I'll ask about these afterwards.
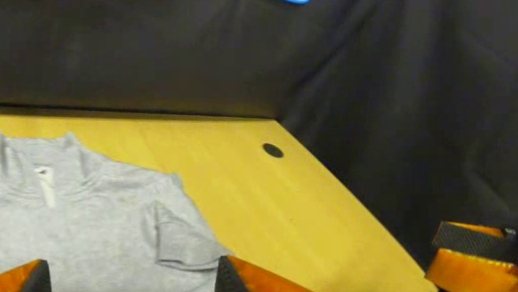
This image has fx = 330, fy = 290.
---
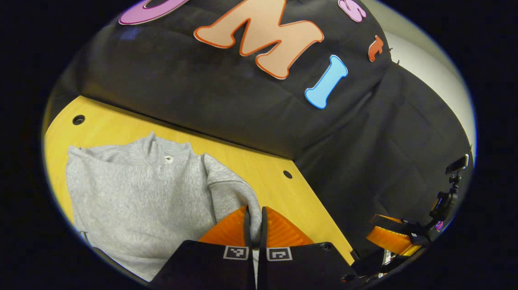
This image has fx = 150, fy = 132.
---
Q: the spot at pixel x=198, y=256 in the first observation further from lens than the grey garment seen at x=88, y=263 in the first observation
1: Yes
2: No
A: 1
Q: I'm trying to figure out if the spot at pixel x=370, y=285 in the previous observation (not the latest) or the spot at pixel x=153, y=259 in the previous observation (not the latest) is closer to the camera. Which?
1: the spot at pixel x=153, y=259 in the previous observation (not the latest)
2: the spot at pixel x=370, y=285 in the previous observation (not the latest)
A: 1
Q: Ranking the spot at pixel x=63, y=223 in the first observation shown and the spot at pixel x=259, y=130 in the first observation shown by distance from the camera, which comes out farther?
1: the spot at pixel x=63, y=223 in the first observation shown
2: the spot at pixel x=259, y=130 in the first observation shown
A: 2
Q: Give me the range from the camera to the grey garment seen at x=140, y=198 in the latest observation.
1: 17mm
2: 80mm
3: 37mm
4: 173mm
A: 4
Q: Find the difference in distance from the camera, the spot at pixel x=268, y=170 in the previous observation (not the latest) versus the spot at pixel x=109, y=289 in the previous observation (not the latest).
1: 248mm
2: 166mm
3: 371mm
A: 3
